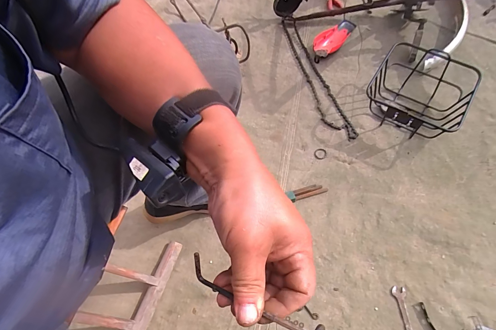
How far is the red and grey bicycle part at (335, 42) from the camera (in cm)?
93.1
